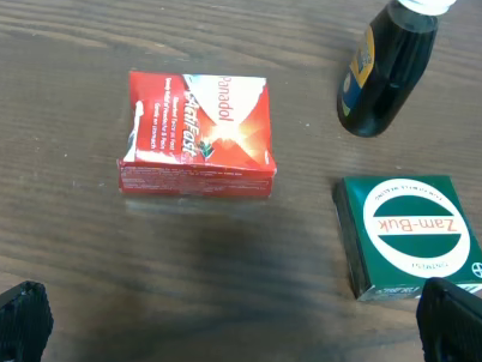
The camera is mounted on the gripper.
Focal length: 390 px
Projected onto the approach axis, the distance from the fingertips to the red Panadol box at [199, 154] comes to 12 cm.
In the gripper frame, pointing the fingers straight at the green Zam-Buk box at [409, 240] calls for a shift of 9 cm to the right and 5 cm down.
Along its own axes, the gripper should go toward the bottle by 9 cm to the right and 2 cm up.
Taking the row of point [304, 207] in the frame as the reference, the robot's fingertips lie below it.
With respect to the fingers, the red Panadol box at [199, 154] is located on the left.
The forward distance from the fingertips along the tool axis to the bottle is 15 cm.
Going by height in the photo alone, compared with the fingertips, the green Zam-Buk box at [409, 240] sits higher.
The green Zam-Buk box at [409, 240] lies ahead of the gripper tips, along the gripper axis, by 9 cm.
